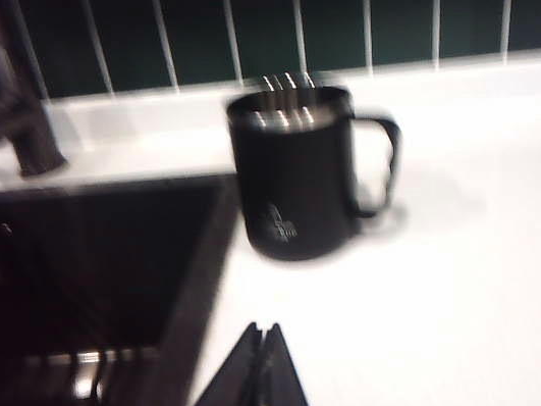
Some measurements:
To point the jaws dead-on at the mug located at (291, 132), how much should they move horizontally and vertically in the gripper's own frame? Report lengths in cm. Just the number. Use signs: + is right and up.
(-0.7, -4.5)
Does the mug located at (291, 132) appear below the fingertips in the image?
no
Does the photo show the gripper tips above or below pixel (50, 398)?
above
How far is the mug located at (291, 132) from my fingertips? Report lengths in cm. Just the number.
18.3
